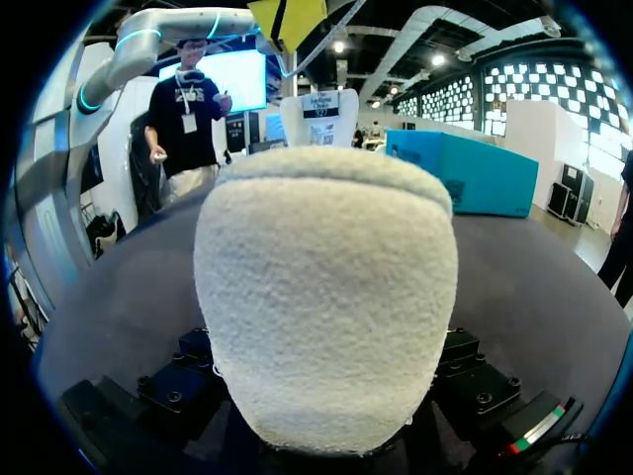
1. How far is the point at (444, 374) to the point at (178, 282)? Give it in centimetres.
24.1 cm
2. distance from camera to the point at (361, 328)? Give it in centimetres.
4.2 cm
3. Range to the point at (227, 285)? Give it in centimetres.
4.2 cm
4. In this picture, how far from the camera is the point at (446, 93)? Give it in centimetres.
472.8 cm
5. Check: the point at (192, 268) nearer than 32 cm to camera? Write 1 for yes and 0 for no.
1
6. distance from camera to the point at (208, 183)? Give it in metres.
0.626 m
